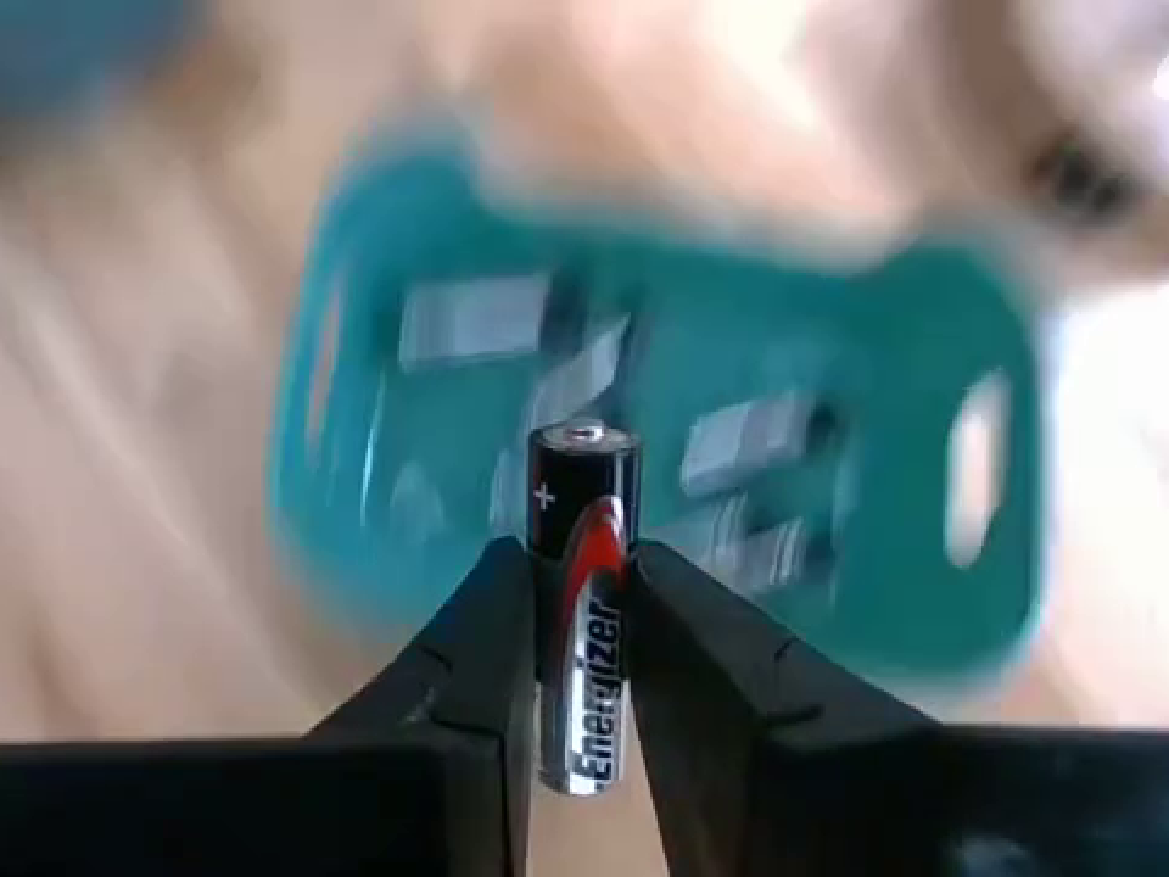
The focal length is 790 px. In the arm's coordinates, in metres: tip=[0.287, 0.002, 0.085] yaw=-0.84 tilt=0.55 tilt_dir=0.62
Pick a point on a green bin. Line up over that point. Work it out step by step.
Green bin: at (666, 488)
Where the gripper would land: (588, 573)
Gap right in the picture ≈ 0.036 m
Gap up in the picture ≈ 0.024 m
Picture right, in the arm's axes = (cos(yaw), sin(yaw)) = (cos(-0.84), sin(-0.84)) = (0.667, -0.745)
Picture up, in the arm's axes = (-sin(yaw), cos(yaw)) = (0.745, 0.667)
Move = gap right · picture right + gap up · picture up = 0.036 · (0.667, -0.745) + 0.024 · (0.745, 0.667) = (0.042, -0.011) m
Goal = tip + move = (0.287, 0.002) + (0.042, -0.011) = (0.329, -0.009) m
Distance to move = √(0.042² + (-0.011)²) = 0.043 m
Lined up already (within 0.02 m)? 0.043 ≥ 0.02, so no
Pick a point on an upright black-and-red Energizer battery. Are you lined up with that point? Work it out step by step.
Upright black-and-red Energizer battery: at (583, 600)
Where the gripper would land: (588, 573)
Gap right in the picture ≈ -0.003 m
Gap up in the picture ≈ -0.003 m
Picture right, in the arm's axes = (cos(yaw), sin(yaw)) = (cos(-0.84), sin(-0.84)) = (0.667, -0.745)
Picture up, in the arm's axes = (-sin(yaw), cos(yaw)) = (0.745, 0.667)
Move = gap right · picture right + gap up · picture up = -0.003 · (0.667, -0.745) + (-0.003) · (0.745, 0.667) = (-0.004, 0.000) m
Goal = tip + move = (0.287, 0.002) + (-0.004, 0.000) = (0.283, 0.002) m
Distance to move = √((-0.004)² + 0.000²) = 0.004 m
Lined up (within 0.02 m)? 0.004 < 0.02, so yes
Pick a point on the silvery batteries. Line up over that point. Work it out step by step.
Silvery batteries: at (739, 444)
Where the gripper would land: (588, 573)
Gap right in the picture ≈ 0.057 m
Gap up in the picture ≈ 0.036 m
Picture right, in the arm's axes = (cos(yaw), sin(yaw)) = (cos(-0.84), sin(-0.84)) = (0.667, -0.745)
Picture up, in the arm's axes = (-sin(yaw), cos(yaw)) = (0.745, 0.667)
Move = gap right · picture right + gap up · picture up = 0.057 · (0.667, -0.745) + 0.036 · (0.745, 0.667) = (0.065, -0.018) m
Goal = tip + move = (0.287, 0.002) + (0.065, -0.018) = (0.352, -0.016) m
Distance to move = √(0.065² + (-0.018)²) = 0.067 m
Lined up already (within 0.02 m)? 0.067 ≥ 0.02, so no
